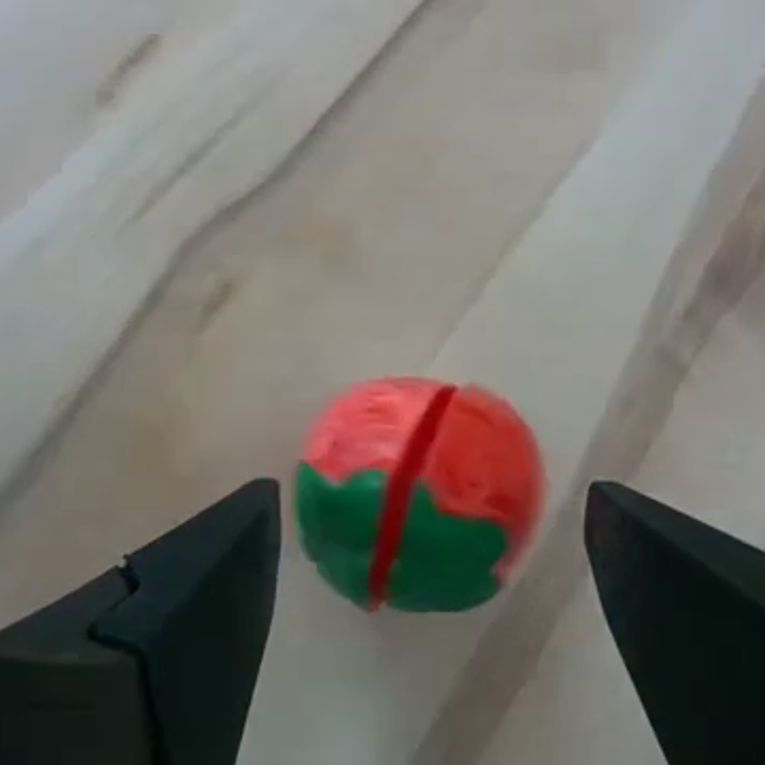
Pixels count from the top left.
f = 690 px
Prompt: The round red-green fruit: lateral and vertical shift needed to align the TCP in centimeters?
Response: 0.2 cm left and 0.7 cm up

